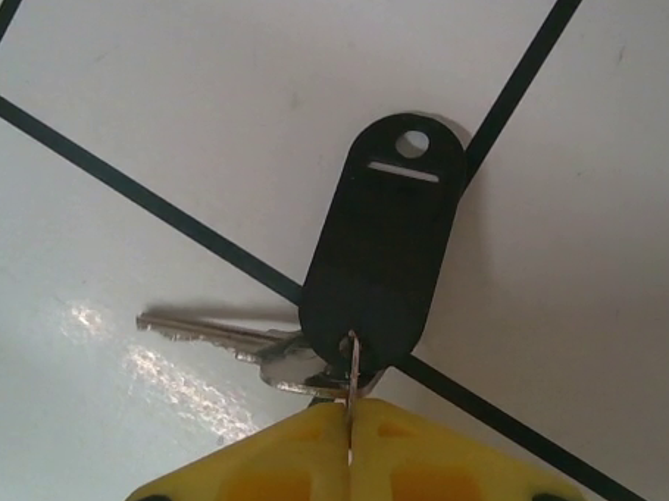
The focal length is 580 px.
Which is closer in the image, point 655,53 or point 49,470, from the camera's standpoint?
point 655,53

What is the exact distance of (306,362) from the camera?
11.4cm

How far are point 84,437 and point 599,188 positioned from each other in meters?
0.117

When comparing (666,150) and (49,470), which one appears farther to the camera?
(49,470)

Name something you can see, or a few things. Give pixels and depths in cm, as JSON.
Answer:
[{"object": "silver key", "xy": [212, 332], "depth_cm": 12.0}, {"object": "keys", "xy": [381, 237], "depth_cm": 10.6}]

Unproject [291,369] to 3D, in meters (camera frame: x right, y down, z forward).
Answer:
(-0.008, 0.023, 0.115)

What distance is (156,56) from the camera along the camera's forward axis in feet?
0.382

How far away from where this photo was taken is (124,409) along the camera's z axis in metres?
0.124

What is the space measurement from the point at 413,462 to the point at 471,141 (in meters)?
0.062

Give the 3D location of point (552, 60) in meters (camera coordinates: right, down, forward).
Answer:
(0.041, -0.035, 0.106)

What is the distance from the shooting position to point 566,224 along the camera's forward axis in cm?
10.8

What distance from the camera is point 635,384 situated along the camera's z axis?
0.109 m

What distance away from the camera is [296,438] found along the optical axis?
80mm

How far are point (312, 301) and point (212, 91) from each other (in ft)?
0.154

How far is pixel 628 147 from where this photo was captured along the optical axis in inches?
4.16

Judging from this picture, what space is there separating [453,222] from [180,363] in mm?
63

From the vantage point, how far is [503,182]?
0.359ft
